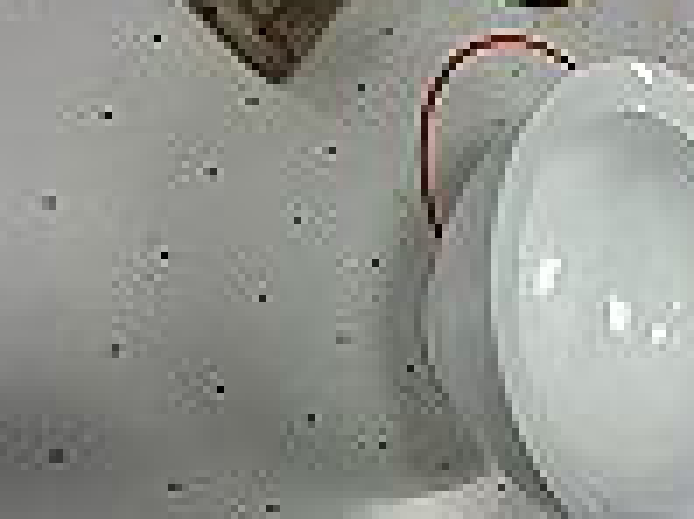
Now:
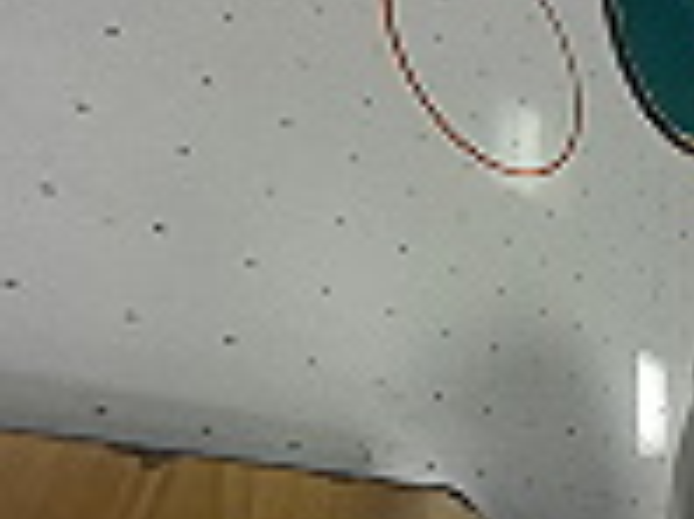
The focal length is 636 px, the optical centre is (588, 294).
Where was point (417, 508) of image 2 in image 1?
out of view
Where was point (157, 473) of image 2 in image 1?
out of view
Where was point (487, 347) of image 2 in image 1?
out of view
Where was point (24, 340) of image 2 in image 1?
out of view
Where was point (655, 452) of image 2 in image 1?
out of view
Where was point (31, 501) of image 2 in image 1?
out of view
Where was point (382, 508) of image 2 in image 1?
out of view
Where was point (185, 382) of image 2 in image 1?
out of view
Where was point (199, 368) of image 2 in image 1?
out of view
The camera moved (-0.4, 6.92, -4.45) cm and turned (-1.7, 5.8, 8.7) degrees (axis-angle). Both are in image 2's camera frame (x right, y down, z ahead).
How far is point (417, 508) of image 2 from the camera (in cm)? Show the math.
Match in image 1: out of view, so can't triangulate
Depth ~ 20.4 cm
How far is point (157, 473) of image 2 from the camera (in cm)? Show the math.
Match in image 1: out of view, so can't triangulate
Depth ~ 15.3 cm
